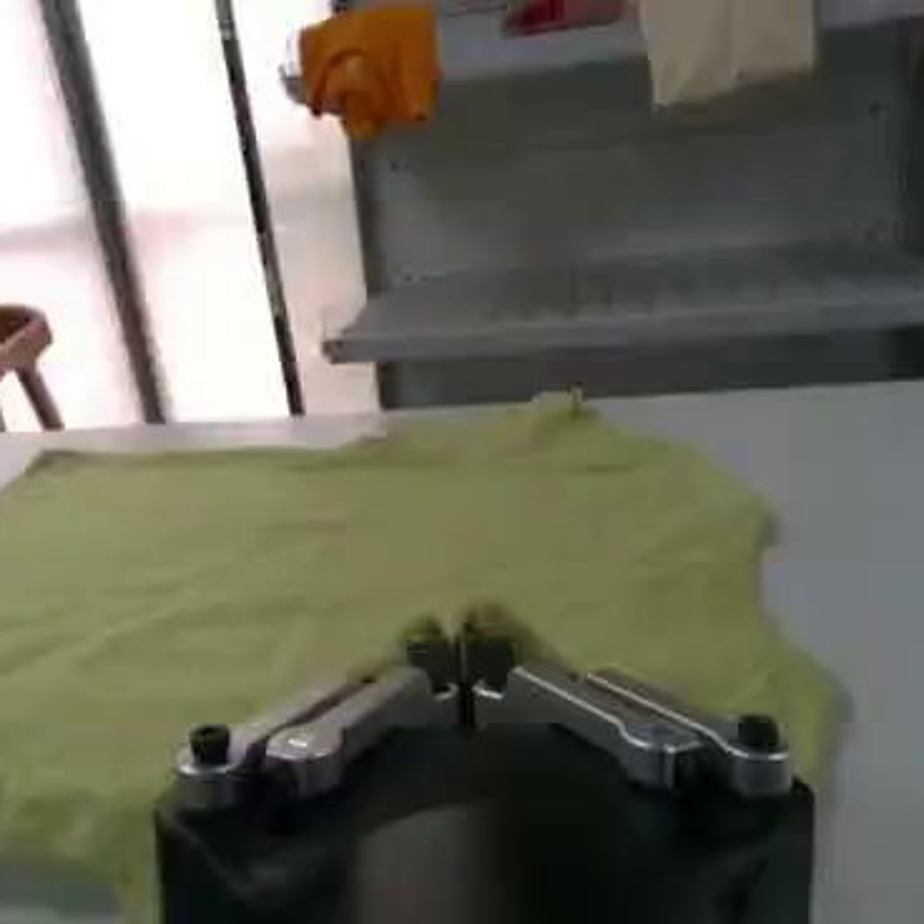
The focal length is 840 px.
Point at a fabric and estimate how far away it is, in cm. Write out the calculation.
Pixel: (724, 46)
Edges: (649, 52), (814, 52)
Size in the image = 814 - 649 = 165 px
True size ≈ 19.1 cm
Distance = focal length · true size / size in the image = 840 · 19.1 / 165 = 97.2 cm
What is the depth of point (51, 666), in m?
0.381
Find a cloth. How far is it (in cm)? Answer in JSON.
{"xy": [156, 588], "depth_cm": 44.1}
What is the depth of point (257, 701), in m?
0.336
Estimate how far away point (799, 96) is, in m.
1.292
